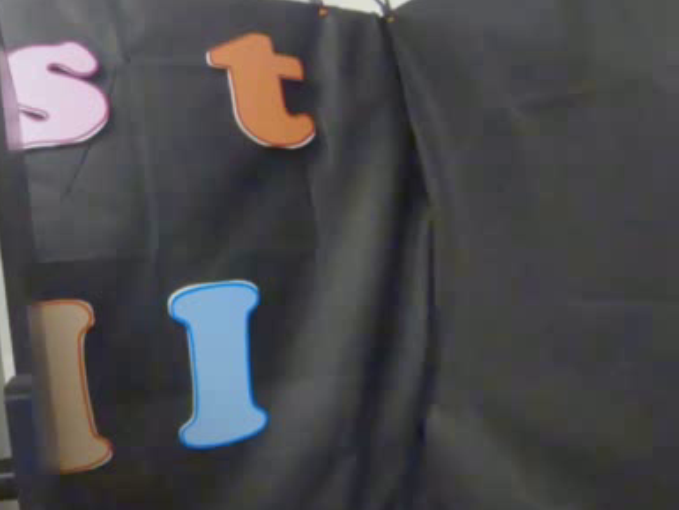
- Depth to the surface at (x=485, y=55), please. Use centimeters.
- ~112.0 cm
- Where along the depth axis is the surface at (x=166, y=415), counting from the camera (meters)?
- ~0.964 m
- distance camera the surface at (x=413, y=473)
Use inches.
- ~47.0 in
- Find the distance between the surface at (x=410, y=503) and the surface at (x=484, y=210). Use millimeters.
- ~716 mm
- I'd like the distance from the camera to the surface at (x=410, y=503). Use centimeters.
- ~118.5 cm
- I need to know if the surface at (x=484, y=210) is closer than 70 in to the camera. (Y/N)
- Y
